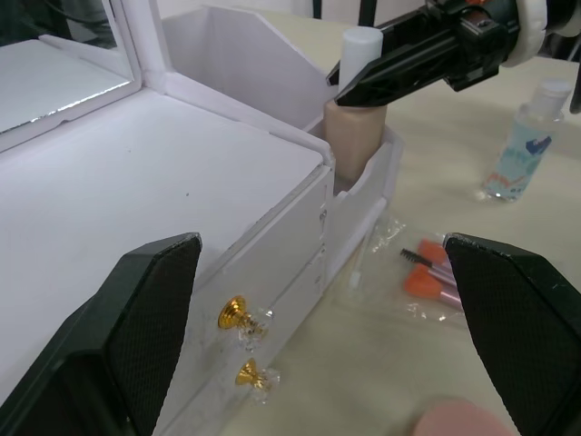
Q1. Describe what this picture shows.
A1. A black robot gripper holds a beige bottle with a white cap at a white organizer with a mirror, while another bottle and some brushes sit on the table nearby.

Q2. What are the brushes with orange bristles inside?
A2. A clear plastic bag

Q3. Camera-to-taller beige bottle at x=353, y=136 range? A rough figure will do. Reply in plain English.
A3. The camera is 25 centimeters from the taller beige bottle at x=353, y=136.

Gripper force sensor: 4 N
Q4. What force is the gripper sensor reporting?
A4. 4 N

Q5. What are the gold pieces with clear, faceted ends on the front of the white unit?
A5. They are drawer knobs.

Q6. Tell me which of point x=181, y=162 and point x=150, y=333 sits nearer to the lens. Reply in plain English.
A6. The nearer one is point x=150, y=333.

